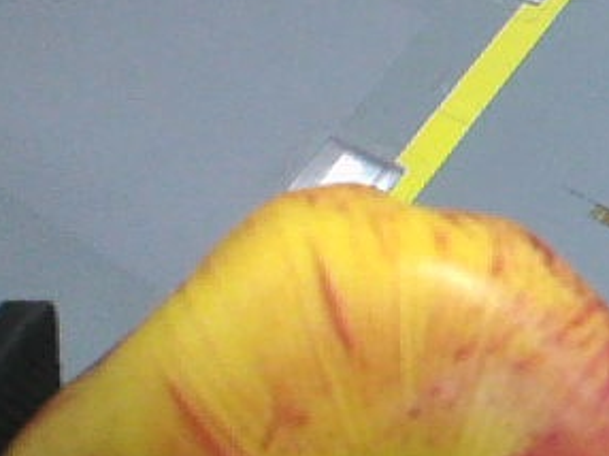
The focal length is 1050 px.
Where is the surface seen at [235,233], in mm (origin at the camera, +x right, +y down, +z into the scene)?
(-7, 0, 108)

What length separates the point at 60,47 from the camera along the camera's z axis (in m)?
1.581

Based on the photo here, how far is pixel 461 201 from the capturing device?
1.296 metres

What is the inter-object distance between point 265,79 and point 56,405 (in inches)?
54.48

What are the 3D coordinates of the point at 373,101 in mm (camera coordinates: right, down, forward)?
(93, -171, 1411)

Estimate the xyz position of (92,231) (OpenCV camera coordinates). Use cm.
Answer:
(-27.1, 0.2, 138.1)

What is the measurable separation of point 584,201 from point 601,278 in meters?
0.107

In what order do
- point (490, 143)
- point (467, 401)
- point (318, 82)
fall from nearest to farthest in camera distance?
point (467, 401), point (490, 143), point (318, 82)

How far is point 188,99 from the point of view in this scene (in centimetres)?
147.7

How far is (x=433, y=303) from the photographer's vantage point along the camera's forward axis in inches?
3.75

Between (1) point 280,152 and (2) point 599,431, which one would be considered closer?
(2) point 599,431

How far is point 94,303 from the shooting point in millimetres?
1319

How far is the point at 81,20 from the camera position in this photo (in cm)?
160.8

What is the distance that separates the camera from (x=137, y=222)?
137.6 cm

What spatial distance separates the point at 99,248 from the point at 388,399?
129.7 centimetres

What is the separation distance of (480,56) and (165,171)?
0.454 meters

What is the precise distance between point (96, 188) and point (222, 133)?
7.09 inches

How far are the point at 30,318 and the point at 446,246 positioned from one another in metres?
0.050

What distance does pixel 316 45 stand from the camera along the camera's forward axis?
148.7 cm

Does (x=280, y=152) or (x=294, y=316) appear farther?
(x=280, y=152)

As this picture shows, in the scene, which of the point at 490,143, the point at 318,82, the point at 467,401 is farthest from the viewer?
the point at 318,82

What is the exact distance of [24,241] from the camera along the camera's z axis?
1.393 metres

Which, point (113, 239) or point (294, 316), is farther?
point (113, 239)
